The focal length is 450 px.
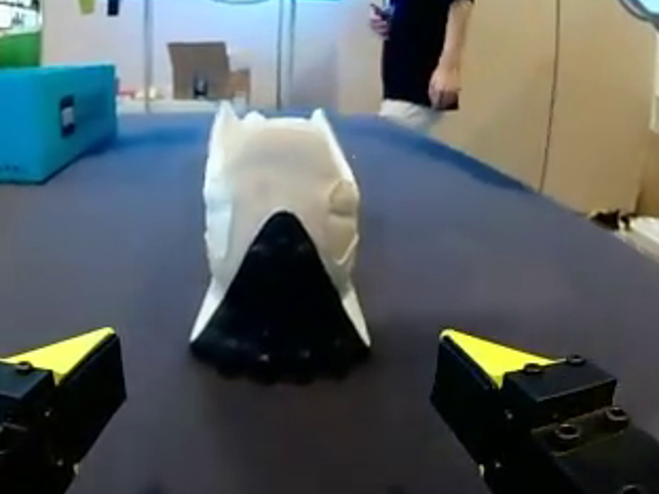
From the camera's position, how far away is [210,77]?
1.750m

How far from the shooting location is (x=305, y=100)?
2198 millimetres

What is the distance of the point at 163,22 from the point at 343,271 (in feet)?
7.095

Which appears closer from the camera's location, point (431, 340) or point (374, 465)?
point (374, 465)

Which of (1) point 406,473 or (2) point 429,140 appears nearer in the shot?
(1) point 406,473

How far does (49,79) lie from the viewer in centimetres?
44.8

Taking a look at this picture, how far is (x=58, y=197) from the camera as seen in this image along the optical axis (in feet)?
1.396

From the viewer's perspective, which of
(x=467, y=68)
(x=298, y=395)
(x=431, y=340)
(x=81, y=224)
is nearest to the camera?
(x=298, y=395)

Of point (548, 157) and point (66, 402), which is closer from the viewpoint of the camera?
point (66, 402)

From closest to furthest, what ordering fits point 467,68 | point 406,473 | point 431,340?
point 406,473 → point 431,340 → point 467,68

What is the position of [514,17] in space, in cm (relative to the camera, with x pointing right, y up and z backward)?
(106.0, 120.3, -208.1)

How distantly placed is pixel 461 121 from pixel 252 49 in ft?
3.858

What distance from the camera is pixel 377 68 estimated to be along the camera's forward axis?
2150 mm

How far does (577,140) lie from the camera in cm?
239.5

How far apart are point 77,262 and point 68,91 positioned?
1.165ft

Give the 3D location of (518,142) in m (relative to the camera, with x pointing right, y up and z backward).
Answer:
(1.101, 0.558, -2.367)

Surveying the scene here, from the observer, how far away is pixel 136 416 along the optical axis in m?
0.177

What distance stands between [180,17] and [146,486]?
2221 millimetres

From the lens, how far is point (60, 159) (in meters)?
0.511

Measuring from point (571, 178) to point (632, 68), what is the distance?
0.851 meters

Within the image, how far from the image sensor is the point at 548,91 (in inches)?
89.12

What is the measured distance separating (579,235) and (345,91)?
6.411 ft

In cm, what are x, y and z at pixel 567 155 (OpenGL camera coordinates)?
(146.9, 49.6, -242.6)
